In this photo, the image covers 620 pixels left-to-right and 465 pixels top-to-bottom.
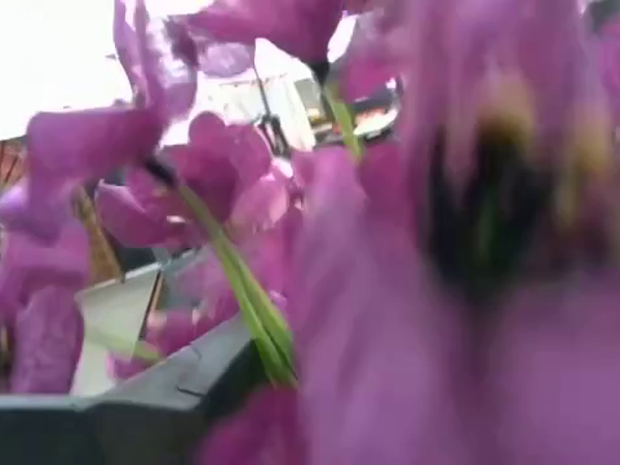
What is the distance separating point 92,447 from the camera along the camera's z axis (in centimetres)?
3.7

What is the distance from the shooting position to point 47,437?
3.7 cm

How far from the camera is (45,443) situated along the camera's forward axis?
37 millimetres

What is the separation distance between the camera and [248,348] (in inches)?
2.92

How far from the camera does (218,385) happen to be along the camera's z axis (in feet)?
0.202

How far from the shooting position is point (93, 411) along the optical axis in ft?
0.117

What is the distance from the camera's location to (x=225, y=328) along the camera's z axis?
83 millimetres

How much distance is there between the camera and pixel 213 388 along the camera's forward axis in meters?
0.060
